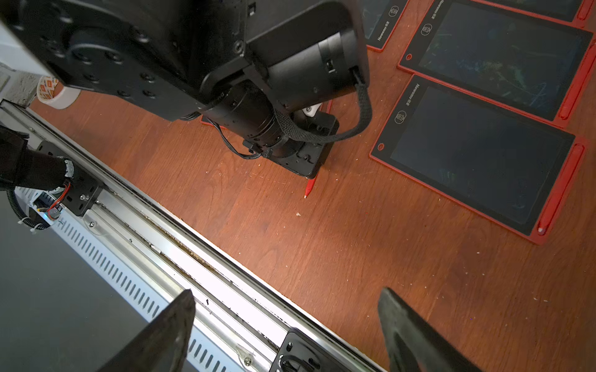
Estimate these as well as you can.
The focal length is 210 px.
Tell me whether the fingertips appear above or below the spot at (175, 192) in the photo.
Below

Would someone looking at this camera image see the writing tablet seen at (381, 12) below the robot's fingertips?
No

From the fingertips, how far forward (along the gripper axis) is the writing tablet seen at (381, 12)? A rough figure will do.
37 cm

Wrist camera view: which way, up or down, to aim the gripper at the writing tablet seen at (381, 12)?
Up

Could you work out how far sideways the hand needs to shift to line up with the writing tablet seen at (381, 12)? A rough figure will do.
Right: 15 cm

